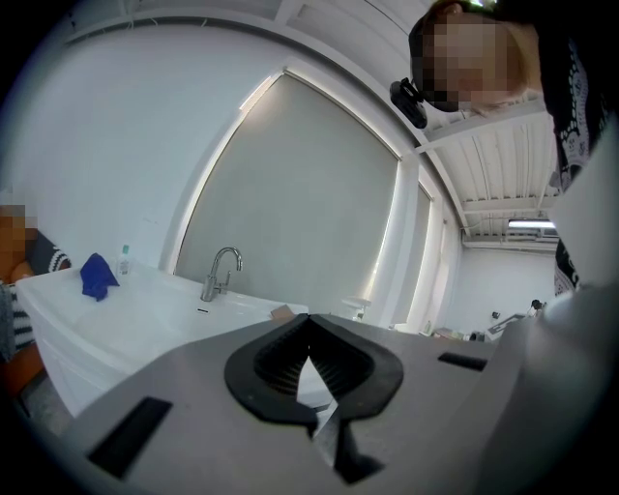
- Please tell me the depth of the point at x=441, y=218 as seen from the camera. Measure in feet. A rough figure will do. Format: JSON
- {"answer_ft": 6}
- Which is the more faraway one, the point at x=194, y=180 or the point at x=397, y=147? Format: JSON
- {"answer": "point at x=397, y=147"}
- What depth would a depth sensor at the camera report for the point at x=406, y=167? Measure in feet. A rough figure will do. Format: JSON
- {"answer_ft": 5}
- Does the point at x=189, y=202 fall at a range of less than 4.7 feet from the camera? Format: JSON
- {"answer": true}
